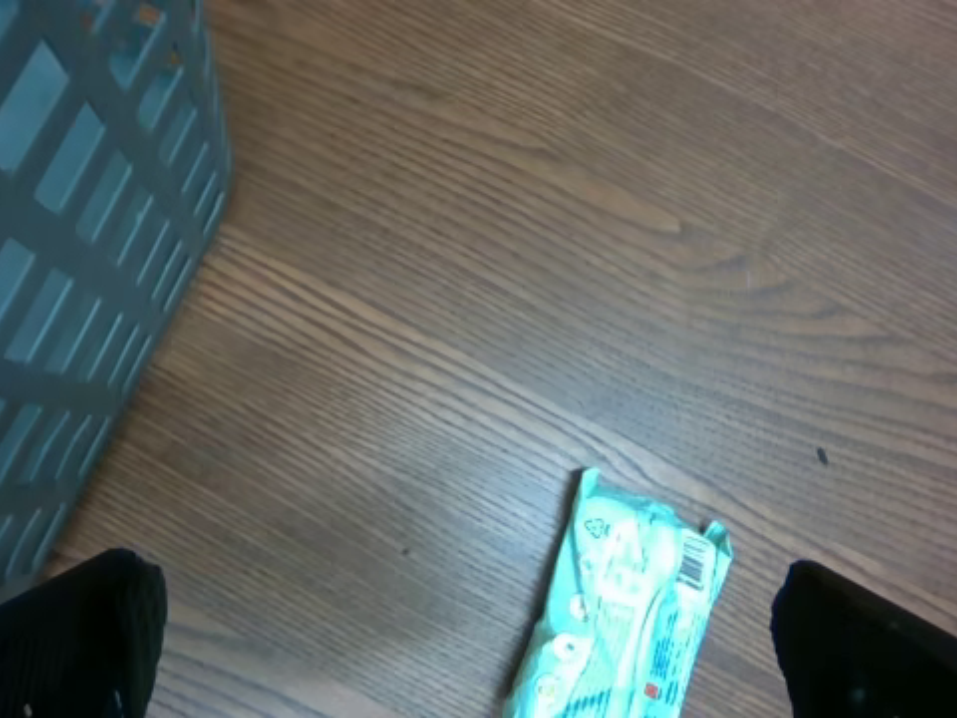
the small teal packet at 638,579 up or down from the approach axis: down
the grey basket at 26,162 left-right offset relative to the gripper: 95mm left
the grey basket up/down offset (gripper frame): 49mm up
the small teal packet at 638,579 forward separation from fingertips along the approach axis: 148mm
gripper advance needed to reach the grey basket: 76mm
